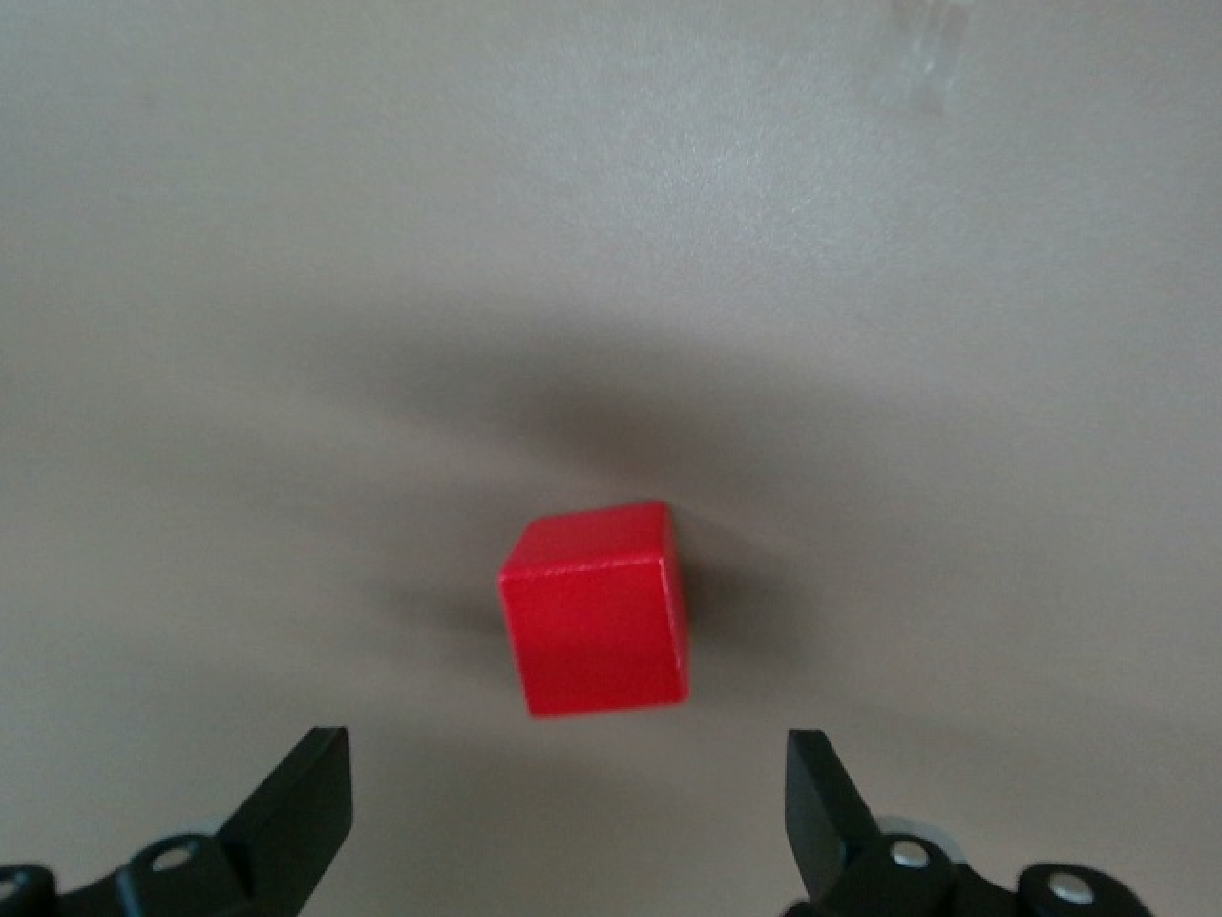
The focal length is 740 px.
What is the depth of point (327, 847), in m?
0.139
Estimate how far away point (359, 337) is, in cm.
24.5
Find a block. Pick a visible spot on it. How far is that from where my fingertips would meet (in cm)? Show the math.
Where the fingertips would meet: at (570, 746), depth: about 16.4 cm
Block: at (594, 608), depth: about 20.9 cm
Ahead = object depth - fingertip depth = 20.9 - 16.4 = 4.5 cm
Right of the fingertips: about 0.4 cm
Down from the fingertips: about -2.2 cm
Straight-line distance = sqrt(ahead^2 + right^2 + down^2) = sqrt(4.5^2 + 0.4^2 + (-2.2)^2) = 5.0 cm
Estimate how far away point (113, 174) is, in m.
0.236
